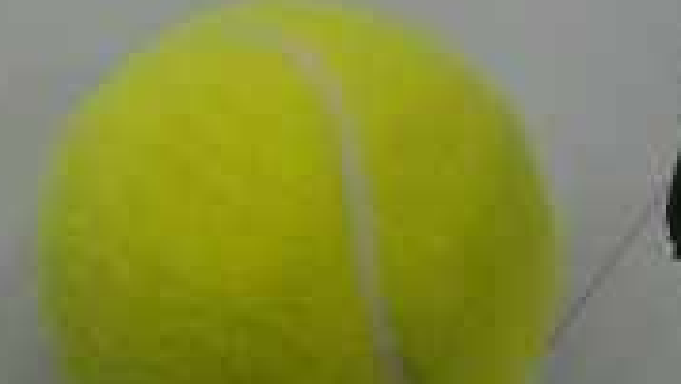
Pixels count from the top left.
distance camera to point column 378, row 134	9 cm
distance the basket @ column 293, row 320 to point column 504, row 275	no basket in view
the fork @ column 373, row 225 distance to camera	not in the image
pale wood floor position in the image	not in view
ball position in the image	column 302, row 260
